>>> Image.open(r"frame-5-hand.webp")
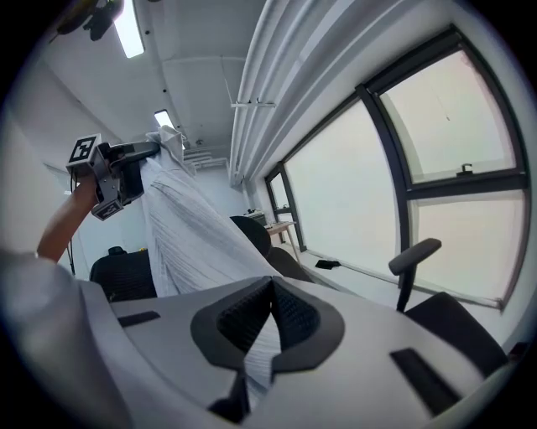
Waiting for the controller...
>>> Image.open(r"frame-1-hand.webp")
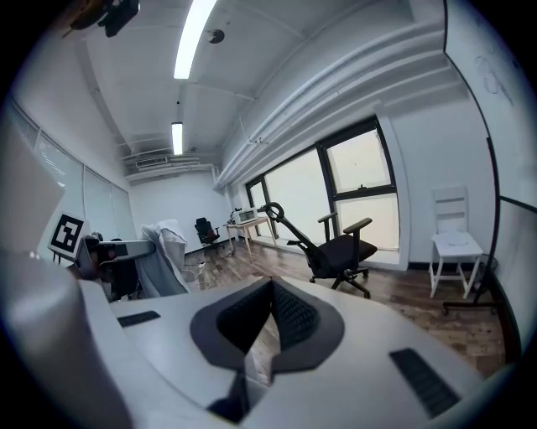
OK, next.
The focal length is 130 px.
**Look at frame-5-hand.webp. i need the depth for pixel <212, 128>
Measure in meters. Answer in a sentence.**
Pixel <212, 128> lies at roughly 2.54 metres from the camera.

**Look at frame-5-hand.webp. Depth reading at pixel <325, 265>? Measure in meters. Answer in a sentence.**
The camera depth at pixel <325, 265> is 1.51 metres.

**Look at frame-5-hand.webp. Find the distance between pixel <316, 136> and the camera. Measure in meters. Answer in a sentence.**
The camera sees pixel <316, 136> at a depth of 1.29 metres.

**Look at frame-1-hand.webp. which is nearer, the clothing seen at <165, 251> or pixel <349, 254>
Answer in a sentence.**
Between the clothing seen at <165, 251> and pixel <349, 254>, the one that comes first in depth is the clothing seen at <165, 251>.

